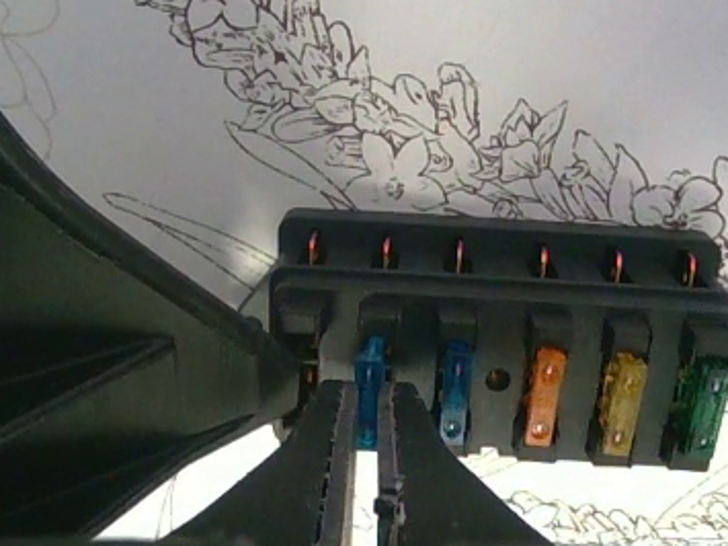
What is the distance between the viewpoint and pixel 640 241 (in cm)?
16.7

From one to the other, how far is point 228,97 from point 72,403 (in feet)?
0.257

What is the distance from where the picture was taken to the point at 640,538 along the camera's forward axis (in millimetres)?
201

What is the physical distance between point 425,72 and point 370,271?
4.4cm

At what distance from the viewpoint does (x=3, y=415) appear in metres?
0.109

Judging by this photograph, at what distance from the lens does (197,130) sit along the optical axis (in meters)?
0.176

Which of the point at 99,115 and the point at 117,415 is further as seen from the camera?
the point at 99,115

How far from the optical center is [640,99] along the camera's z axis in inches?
6.62

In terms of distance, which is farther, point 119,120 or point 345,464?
point 119,120

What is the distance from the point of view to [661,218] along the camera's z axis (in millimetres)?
175

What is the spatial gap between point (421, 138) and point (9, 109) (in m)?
0.090

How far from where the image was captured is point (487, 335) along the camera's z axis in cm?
15.7

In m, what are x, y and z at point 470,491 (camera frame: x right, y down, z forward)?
(0.012, 0.025, 0.091)

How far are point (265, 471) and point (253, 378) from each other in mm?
52

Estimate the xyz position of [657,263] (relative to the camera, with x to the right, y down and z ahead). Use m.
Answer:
(0.062, -0.002, 0.168)

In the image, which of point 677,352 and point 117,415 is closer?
point 117,415

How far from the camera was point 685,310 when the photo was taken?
0.505 feet

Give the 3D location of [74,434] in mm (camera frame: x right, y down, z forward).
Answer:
(-45, 25, 124)

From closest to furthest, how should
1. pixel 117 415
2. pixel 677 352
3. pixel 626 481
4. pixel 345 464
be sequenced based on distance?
1. pixel 345 464
2. pixel 117 415
3. pixel 677 352
4. pixel 626 481

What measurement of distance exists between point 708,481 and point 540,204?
8.3cm

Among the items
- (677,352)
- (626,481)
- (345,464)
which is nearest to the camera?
(345,464)

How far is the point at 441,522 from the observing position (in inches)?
3.23

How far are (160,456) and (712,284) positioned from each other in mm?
115
